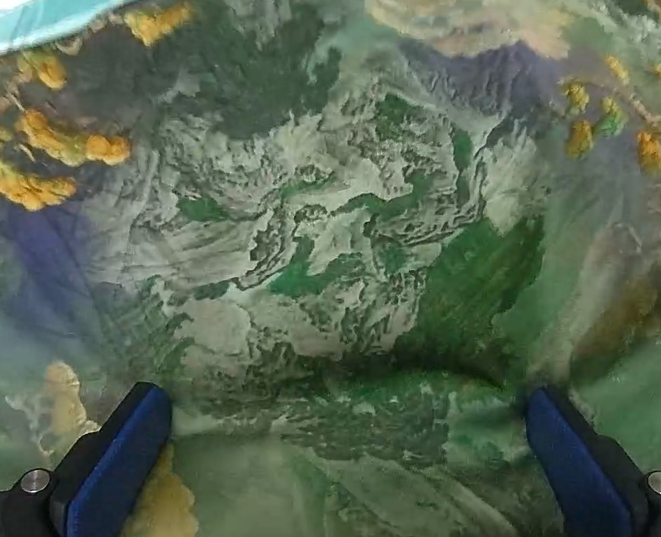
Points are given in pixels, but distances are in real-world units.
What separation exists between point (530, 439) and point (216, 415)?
0.272 ft

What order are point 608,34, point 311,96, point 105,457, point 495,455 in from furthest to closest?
point 608,34 > point 311,96 > point 495,455 > point 105,457

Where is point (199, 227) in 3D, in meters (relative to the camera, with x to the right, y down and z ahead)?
(-0.035, -0.011, 0.112)

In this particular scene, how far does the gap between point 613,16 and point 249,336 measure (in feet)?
0.734

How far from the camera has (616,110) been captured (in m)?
0.115

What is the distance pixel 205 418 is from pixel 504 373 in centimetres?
8.1

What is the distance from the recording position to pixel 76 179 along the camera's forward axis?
0.118 meters

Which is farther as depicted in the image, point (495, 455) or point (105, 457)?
point (495, 455)

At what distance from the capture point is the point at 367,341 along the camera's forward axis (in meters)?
0.110

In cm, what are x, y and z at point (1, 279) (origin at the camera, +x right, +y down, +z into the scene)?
(-10.3, 0.3, 10.6)

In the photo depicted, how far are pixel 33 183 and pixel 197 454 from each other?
0.102 m

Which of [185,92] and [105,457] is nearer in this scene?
[105,457]

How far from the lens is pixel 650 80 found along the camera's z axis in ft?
0.416

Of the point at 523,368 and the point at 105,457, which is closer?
the point at 105,457

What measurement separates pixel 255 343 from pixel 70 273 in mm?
59

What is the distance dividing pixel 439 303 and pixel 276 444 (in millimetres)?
56

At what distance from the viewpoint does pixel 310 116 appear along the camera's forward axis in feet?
0.388

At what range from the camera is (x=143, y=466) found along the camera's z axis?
0.287 ft

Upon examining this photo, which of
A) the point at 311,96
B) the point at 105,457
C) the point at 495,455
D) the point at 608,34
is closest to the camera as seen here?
the point at 105,457

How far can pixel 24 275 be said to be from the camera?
0.107 metres

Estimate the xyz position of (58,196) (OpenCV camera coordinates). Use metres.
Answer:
(-0.086, -0.023, 0.116)

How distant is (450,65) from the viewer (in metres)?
0.122

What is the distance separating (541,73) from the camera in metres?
0.122
